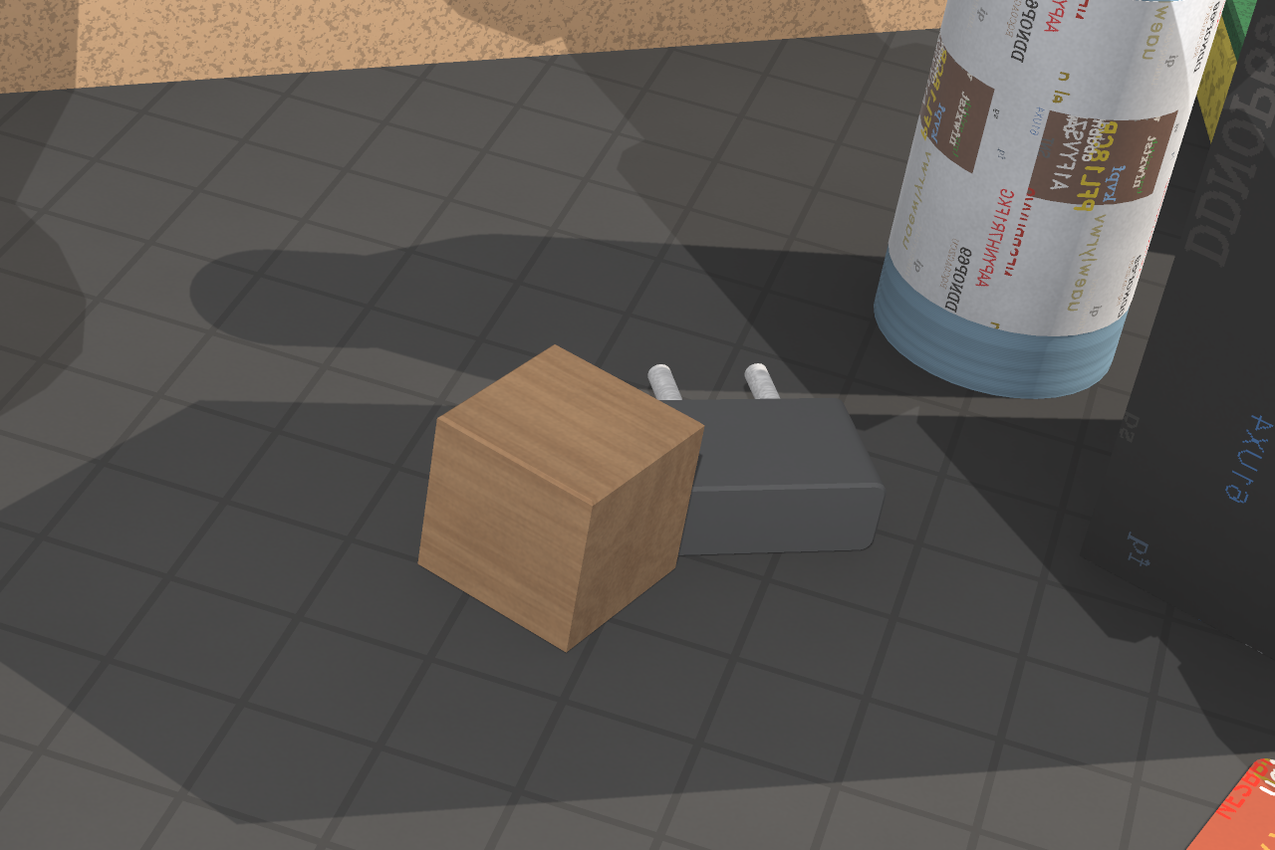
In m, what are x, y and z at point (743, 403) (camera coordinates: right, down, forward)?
(0.019, -0.004, 0.469)

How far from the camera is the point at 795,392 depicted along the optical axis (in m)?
0.502

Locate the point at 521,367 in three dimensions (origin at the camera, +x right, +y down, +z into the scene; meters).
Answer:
(-0.020, -0.010, 0.438)

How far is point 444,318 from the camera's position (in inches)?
19.86

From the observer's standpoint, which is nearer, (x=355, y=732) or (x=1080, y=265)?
(x=355, y=732)

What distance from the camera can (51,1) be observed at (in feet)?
1.772

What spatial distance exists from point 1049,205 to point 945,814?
0.130 meters

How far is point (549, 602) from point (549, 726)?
22mm

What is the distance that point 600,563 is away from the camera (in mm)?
424

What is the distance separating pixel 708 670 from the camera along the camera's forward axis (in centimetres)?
43.1

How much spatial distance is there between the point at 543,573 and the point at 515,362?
0.081 metres

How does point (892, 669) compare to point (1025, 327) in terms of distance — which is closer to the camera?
point (892, 669)

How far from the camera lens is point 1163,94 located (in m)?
0.478

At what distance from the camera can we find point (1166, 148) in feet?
1.605

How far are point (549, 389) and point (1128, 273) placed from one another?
5.23 inches

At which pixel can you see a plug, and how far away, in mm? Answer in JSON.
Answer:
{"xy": [775, 473], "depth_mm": 453}

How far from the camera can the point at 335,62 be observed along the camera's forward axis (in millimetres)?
577

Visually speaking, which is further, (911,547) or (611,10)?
(611,10)
